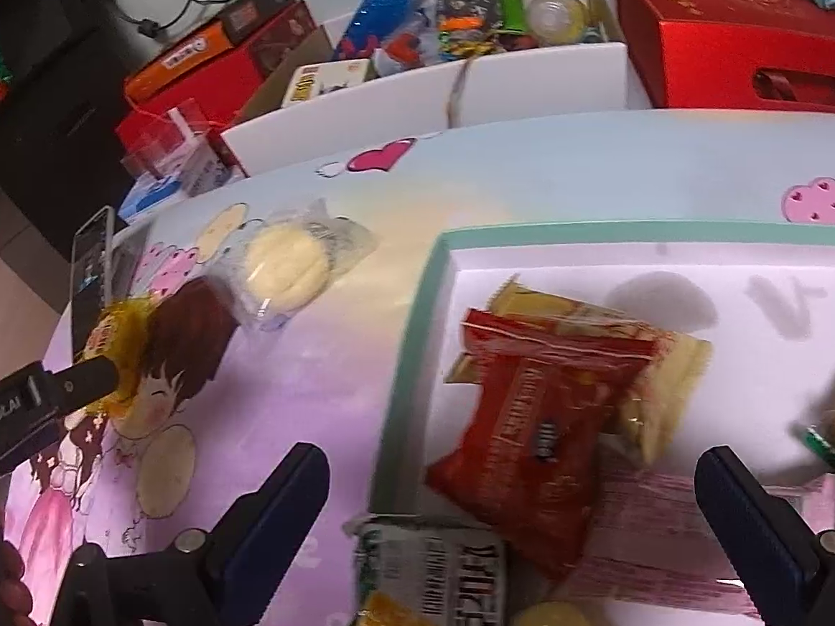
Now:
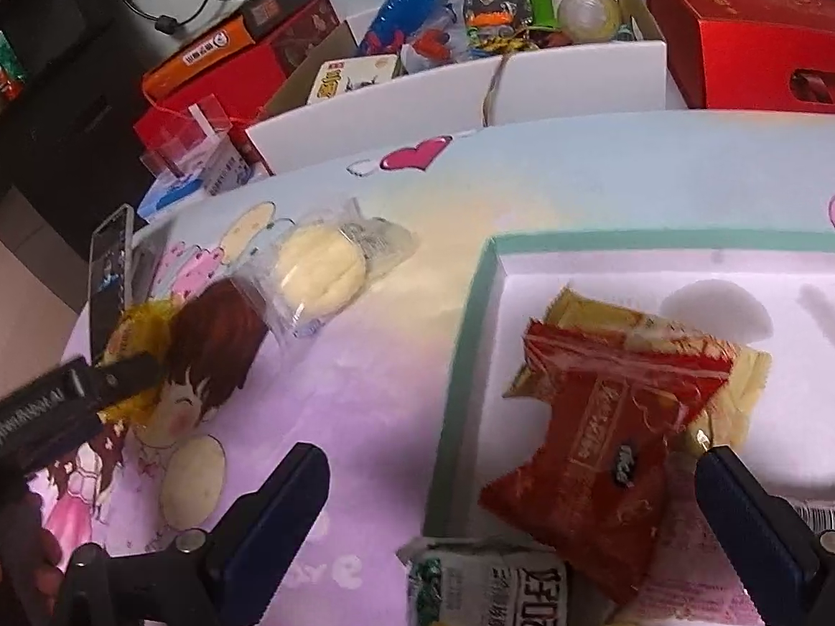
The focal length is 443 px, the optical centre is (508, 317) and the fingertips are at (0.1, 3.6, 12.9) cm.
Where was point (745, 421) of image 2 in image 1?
[682, 406]
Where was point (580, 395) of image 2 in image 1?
[506, 375]
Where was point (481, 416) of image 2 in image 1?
[431, 401]
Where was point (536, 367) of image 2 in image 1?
[474, 353]
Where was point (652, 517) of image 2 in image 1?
[582, 495]
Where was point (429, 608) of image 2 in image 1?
[368, 578]
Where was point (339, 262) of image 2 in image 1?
[303, 258]
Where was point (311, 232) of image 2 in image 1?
[278, 230]
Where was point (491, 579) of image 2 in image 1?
[427, 552]
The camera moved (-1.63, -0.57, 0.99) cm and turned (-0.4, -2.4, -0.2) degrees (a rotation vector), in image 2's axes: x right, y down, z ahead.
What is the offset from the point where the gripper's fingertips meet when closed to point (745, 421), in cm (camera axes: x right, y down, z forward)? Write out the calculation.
Match in image 1: (682, 406)
Lens distortion: too large to triangulate
Depth by eye ≈ 14.4 cm
Right of the camera ≈ 8.8 cm
Down from the camera ≈ 3.8 cm
From the fingertips = (right, down, depth) - fingertips = (8.8, 3.8, 14.4) - (0.1, 3.6, 12.9) = (8.7, 0.2, 1.5) cm
Would the fingertips close on that exact spot? no
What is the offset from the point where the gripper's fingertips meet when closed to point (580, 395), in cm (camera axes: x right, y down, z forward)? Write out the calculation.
Match in image 1: (506, 375)
Lens distortion: small
Corrected for the turn = (506, 375) rotated by (0.4, 2.4, 0.2) degrees = (524, 372)
Shift in x = 524 - 580 = -56 px
Pixels from centre = 524 - 508 = 16 px
Depth = (focal length × move right - pixels from centre × move ahead) / shift = (443 × (-1.63) - 16 × 0.99) / (-56) = (-722.09 - 15.84) / (-56) = -737.93 / (-56) = 13.2 cm
Right of the camera = (x - centre x) × depth / focal length = (580 - 508) × 13.2 / 443 = 2.1 cm
Down from the camera = (y - centre y) × depth / focal length = (395 - 317) × 13.2 / 443 = 2.3 cm
From the fingertips = (right, down, depth) - fingertips = (2.1, 2.3, 13.2) - (0.1, 3.6, 12.9) = (2.0, -1.3, 0.3) cm
Would the fingertips close on that exact spot? maybe
